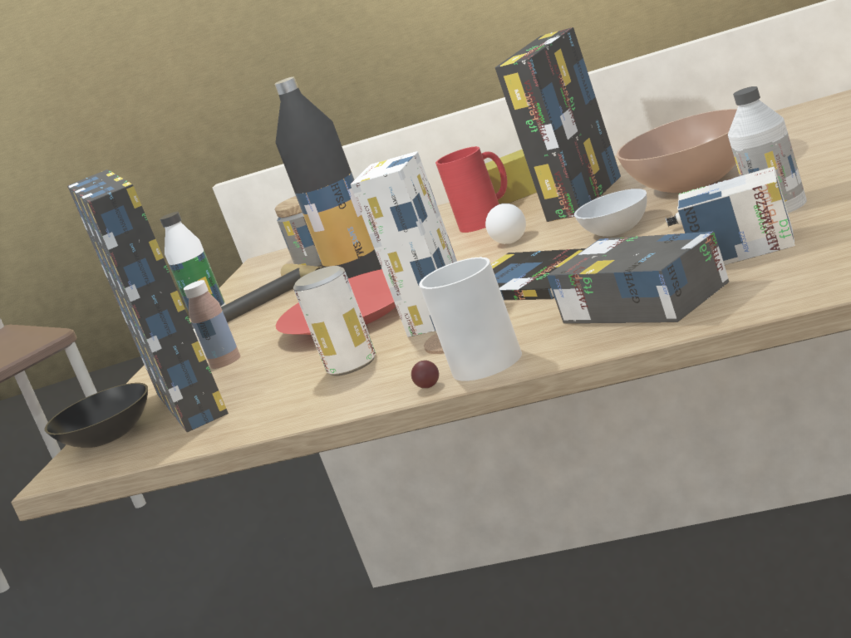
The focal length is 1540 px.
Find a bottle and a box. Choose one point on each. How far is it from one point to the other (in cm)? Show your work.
Bottle: pixel (211, 326), depth ~ 207.3 cm
Box: pixel (639, 279), depth ~ 166.2 cm
Offset in the image plane ~ 52.2 cm
Depth offset = 207.3 - 166.2 = 41.1 cm
Distance = sqrt(offset in the image plane**2 + depth offset**2) = sqrt(52.2**2 + 41.1**2) = 66.4 cm
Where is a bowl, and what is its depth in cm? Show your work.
Pixel: (97, 413)
Edge pixels: (54, 438), (147, 398)
Size in pixels = sqrt((147 - 54)**2 + (438 - 398)**2) = 101 px
True size ~ 12.3 cm
Distance = focal length * true size / size in pixels = 1540 * 12.3 / 101 = 187.5 cm
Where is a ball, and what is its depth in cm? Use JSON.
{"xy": [425, 374], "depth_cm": 171.2}
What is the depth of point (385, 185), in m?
1.86
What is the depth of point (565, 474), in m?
2.67
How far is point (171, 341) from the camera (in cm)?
185.2
